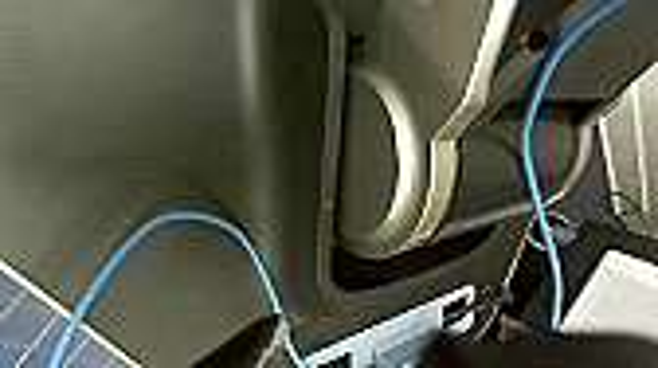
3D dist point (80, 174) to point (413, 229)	0.17 meters
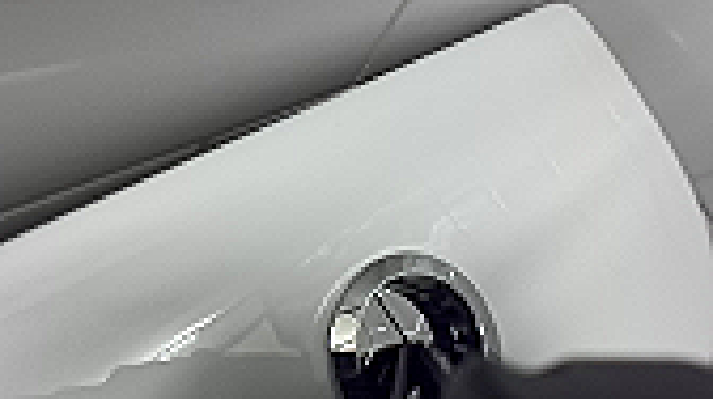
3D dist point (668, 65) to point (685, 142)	0.05 meters
